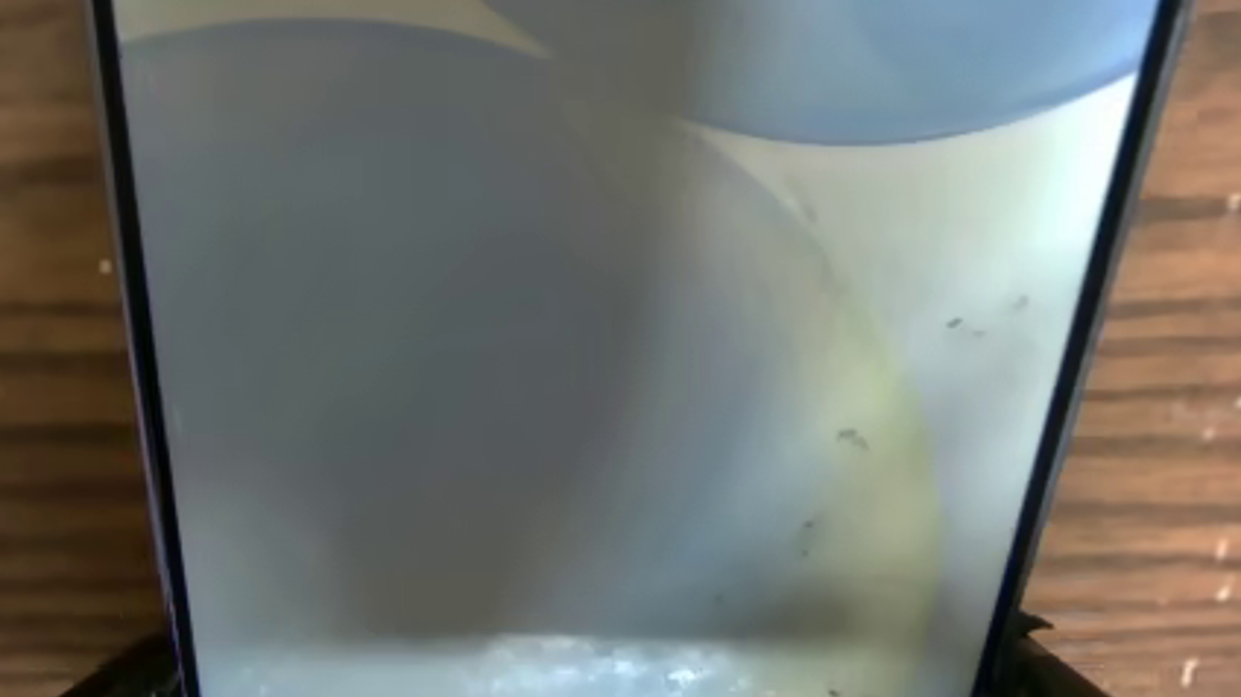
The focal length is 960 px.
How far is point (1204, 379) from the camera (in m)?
0.085
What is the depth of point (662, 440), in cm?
7.9
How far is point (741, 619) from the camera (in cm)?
8.7
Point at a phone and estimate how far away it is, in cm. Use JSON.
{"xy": [630, 118], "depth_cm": 6.8}
